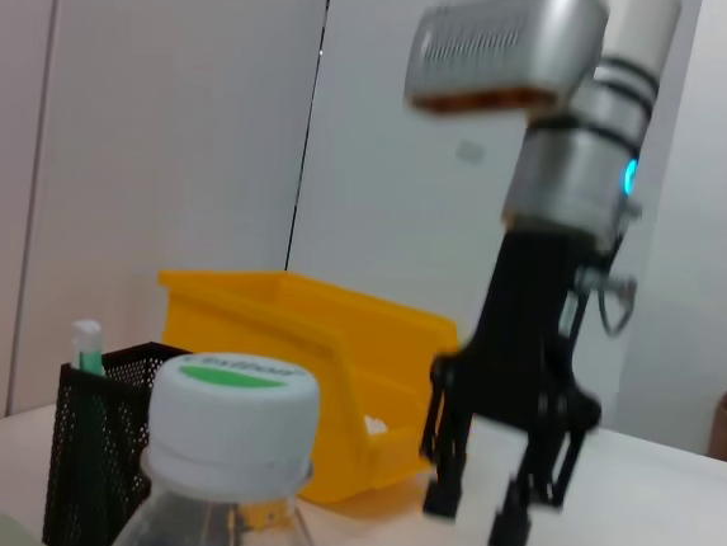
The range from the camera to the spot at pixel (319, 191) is ninety-eight centimetres.
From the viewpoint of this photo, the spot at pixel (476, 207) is ninety centimetres away.
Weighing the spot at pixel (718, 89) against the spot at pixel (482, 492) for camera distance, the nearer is the spot at pixel (482, 492).
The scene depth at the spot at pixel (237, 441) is thirteen centimetres.
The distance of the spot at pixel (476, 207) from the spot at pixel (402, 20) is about twenty-four centimetres.
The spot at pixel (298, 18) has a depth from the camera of ninety centimetres.
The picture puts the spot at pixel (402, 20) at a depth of ninety-two centimetres.
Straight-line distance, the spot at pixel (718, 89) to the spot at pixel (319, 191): one hundred ninety centimetres.
